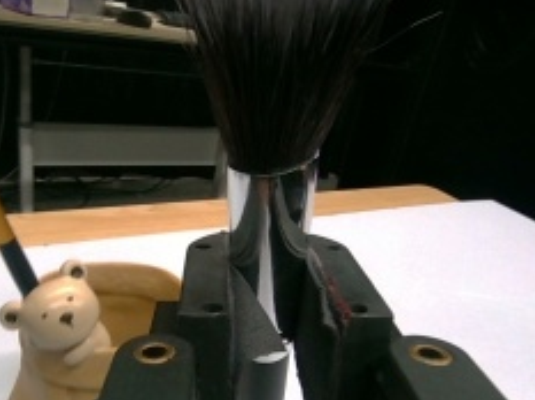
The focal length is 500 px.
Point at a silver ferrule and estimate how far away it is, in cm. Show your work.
Location: (269, 201)
Edges: (230, 247), (306, 247)
Size in the image = 306 - 230 = 76 px
Physical size ≈ 1.4 cm
Distance from the camera = focal length · physical size / size in the image = 500 · 1.4 / 76 = 9.2 cm
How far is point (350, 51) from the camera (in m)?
0.07
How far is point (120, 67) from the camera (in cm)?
161.4
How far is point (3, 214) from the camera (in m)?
0.17
